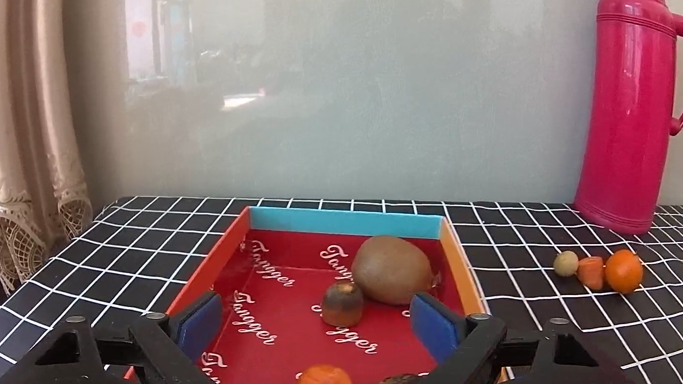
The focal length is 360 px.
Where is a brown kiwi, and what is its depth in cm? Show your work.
Pixel: (391, 275)
Edges: (354, 258), (431, 284)
Size in the image = sqrt((431 - 354)**2 + (284 - 258)**2) = 81 px
Physical size ~ 6.3 cm
Distance from the camera = focal length * physical size / size in the image = 360 * 6.3 / 81 = 28.0 cm
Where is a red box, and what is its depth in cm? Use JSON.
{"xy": [461, 267], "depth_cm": 22.7}
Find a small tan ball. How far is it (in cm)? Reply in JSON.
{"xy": [566, 262], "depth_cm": 28.3}
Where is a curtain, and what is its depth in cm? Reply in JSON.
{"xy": [21, 93], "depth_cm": 40.0}
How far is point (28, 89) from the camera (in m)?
0.410
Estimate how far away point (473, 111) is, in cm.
45.3
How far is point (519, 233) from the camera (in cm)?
37.7
